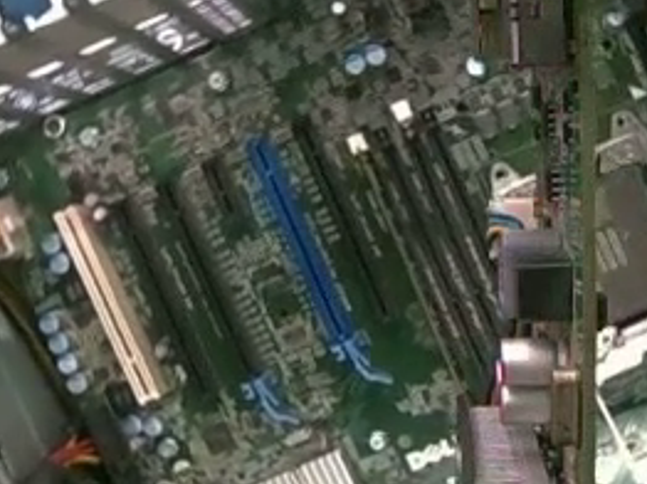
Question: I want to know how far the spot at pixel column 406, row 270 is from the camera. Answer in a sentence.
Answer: From the lens, the spot at pixel column 406, row 270 is about 40.5 cm away.

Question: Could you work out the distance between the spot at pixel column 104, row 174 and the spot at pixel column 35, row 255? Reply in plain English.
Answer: Straight-line distance, the spot at pixel column 104, row 174 to the spot at pixel column 35, row 255: 4.5 cm.

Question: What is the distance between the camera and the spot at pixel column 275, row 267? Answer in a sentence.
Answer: From where the picture was taken, the spot at pixel column 275, row 267 is about 41.3 cm away.

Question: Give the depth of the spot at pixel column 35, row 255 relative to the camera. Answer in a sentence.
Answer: The distance from the camera to the spot at pixel column 35, row 255 is 42.6 cm.

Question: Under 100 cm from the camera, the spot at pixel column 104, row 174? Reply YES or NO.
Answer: YES

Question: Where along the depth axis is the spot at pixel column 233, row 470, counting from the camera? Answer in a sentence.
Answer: From the lens, the spot at pixel column 233, row 470 is about 41.9 cm away.

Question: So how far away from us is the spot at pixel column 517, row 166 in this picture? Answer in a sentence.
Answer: The depth of the spot at pixel column 517, row 166 is 39.9 cm.

